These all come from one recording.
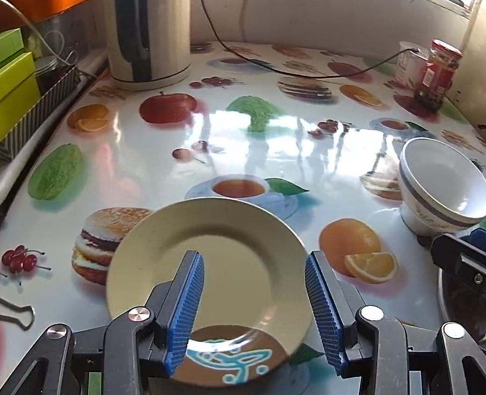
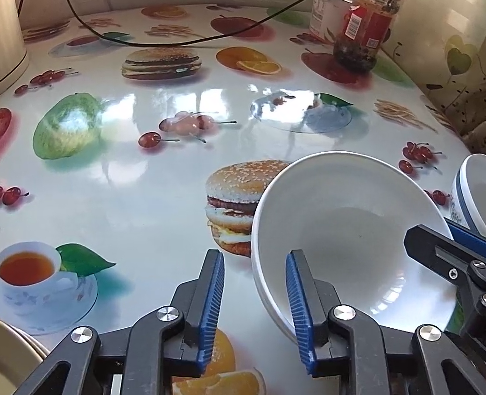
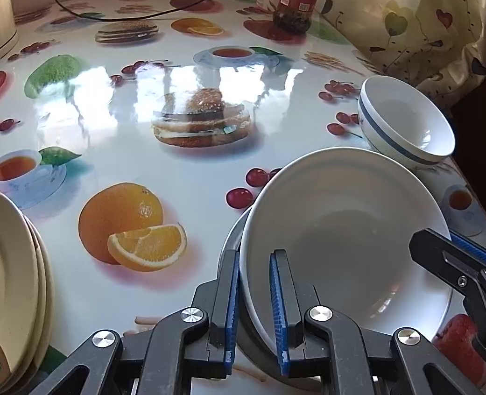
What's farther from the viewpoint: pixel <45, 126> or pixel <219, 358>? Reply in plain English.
Looks like pixel <45, 126>.
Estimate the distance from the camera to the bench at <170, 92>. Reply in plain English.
Approximately 28 cm.
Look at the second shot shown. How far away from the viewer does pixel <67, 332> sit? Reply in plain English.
14 cm, roughly.
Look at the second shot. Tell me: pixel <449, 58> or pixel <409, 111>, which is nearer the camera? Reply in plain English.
Pixel <409, 111> is in front.
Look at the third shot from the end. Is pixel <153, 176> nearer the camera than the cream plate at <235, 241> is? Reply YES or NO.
NO.
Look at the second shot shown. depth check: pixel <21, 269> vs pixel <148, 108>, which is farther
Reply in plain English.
That's pixel <148, 108>.
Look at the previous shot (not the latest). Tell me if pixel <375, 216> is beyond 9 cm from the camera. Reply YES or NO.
YES.
